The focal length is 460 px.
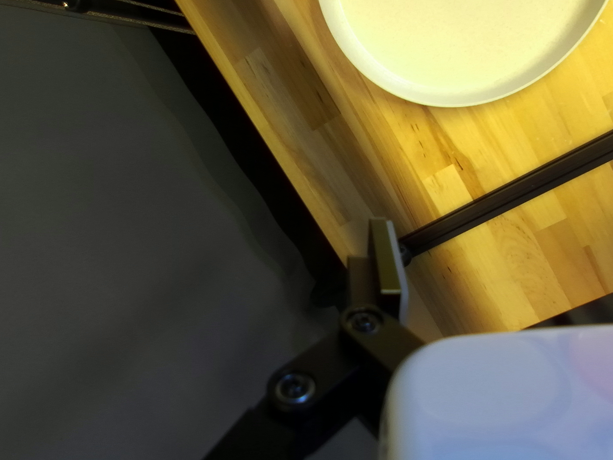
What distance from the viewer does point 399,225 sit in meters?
0.476

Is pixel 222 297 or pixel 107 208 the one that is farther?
pixel 222 297

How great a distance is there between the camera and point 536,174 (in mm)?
431

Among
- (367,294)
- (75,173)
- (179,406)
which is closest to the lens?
(367,294)

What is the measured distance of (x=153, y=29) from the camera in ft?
2.021

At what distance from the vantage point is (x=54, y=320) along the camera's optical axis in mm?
316

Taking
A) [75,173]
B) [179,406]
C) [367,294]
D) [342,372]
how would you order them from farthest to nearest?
[75,173] → [179,406] → [367,294] → [342,372]

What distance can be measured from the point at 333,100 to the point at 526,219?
22.8 cm

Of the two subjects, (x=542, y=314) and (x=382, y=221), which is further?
(x=542, y=314)

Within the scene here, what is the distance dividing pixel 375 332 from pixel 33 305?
0.946 feet

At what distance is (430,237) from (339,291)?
0.523ft

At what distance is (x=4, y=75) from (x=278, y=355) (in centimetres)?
35.6

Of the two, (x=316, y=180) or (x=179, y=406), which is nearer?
(x=179, y=406)

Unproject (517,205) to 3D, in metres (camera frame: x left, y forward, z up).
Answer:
(-0.212, 0.443, 0.025)

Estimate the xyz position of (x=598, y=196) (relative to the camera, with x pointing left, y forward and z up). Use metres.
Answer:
(-0.283, 0.425, 0.032)

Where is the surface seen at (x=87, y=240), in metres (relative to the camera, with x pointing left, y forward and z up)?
(0.174, 0.371, -0.008)

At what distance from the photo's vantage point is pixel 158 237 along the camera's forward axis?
1.443ft

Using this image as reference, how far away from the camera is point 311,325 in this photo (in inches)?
23.22

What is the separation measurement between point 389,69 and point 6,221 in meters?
0.335

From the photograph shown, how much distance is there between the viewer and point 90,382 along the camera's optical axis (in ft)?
1.030

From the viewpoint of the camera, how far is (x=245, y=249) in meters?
0.553

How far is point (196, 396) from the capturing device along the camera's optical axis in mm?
381
